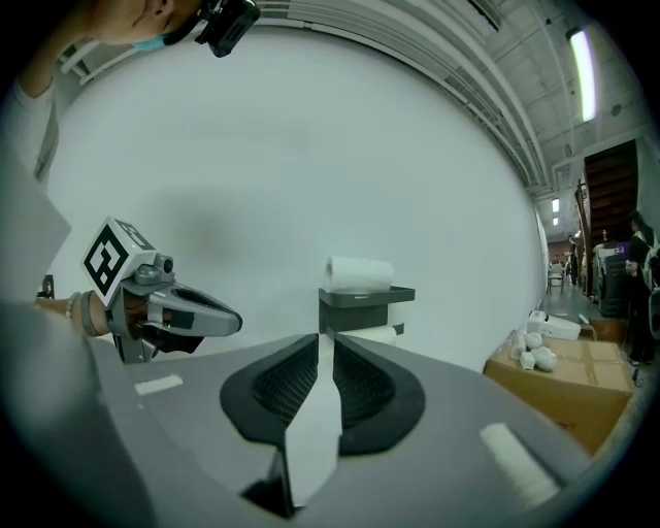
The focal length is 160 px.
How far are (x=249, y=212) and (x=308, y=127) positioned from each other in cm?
26.7

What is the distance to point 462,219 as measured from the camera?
0.43 meters

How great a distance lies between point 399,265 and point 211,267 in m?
0.40

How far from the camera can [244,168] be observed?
10.90 inches

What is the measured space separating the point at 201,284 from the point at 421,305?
492 mm

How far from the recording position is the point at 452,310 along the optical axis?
15.13 inches

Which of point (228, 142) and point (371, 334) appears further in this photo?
point (228, 142)

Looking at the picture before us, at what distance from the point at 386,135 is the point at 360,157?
150 mm

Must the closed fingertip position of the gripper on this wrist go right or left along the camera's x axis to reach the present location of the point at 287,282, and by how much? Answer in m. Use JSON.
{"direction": "left", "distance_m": 0.074}

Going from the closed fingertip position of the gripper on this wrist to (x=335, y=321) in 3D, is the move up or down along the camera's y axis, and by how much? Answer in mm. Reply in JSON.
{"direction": "down", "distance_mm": 66}

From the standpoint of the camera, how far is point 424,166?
1.323 feet

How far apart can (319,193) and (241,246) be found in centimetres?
18.9

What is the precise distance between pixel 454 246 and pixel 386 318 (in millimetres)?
318

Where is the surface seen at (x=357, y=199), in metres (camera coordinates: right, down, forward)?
(0.061, -0.138, 0.334)

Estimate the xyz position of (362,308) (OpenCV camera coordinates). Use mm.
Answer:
(67, 100, 311)

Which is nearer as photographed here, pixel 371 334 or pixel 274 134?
pixel 371 334

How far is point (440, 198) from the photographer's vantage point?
1.337 feet

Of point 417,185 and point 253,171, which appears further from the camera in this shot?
point 417,185

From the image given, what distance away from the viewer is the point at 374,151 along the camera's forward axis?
36.0 cm

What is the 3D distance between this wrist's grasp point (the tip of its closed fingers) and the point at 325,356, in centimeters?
22.1

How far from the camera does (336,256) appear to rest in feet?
1.02

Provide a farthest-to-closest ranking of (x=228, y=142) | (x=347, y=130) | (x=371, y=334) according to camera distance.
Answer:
1. (x=347, y=130)
2. (x=228, y=142)
3. (x=371, y=334)

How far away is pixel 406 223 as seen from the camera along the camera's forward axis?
36.3cm

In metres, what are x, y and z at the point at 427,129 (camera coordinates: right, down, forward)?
(0.379, -0.512, 0.439)

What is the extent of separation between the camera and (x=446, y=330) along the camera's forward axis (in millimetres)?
374

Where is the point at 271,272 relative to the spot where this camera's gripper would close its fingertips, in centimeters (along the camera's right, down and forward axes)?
(-10.2, -3.1, 17.3)

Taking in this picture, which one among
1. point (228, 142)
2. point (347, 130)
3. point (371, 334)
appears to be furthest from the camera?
point (347, 130)
